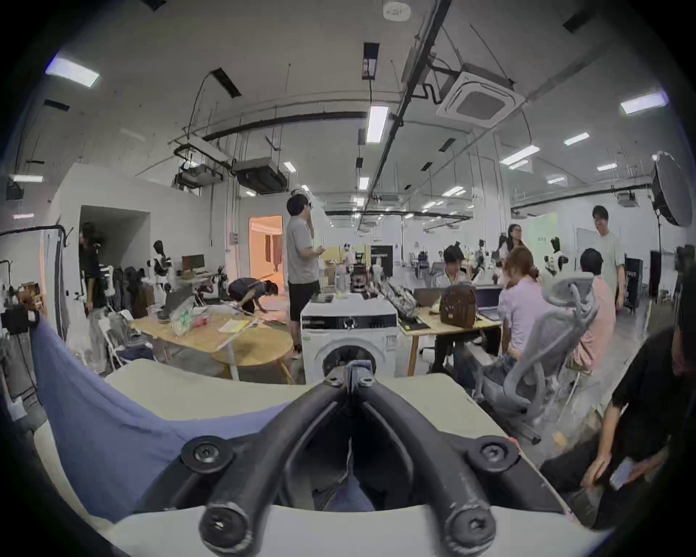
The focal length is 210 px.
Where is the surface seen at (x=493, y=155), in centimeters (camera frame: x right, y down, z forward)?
(457.3, -389.3, 466.9)

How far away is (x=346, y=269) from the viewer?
2538mm

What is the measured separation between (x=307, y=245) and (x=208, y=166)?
484.4 cm

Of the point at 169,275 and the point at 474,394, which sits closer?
the point at 474,394

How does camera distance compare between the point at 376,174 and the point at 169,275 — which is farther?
the point at 376,174

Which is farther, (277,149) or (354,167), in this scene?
(354,167)

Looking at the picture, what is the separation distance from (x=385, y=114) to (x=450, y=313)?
3.12 metres

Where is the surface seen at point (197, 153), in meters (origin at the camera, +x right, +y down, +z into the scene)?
(-3.853, -3.212, 3.686)

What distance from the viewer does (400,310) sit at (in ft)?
4.46

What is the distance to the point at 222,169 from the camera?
4780 millimetres

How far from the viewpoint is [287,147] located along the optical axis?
6116 millimetres

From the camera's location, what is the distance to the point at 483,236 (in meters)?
5.16

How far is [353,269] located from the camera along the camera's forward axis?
244.3 centimetres

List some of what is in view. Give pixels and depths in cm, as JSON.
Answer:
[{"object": "washing machine", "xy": [350, 331], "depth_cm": 118.9}]

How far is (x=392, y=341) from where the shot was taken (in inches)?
47.44

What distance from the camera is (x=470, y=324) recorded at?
1.12m

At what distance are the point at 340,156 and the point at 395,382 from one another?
26.697ft

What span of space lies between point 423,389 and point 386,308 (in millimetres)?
577
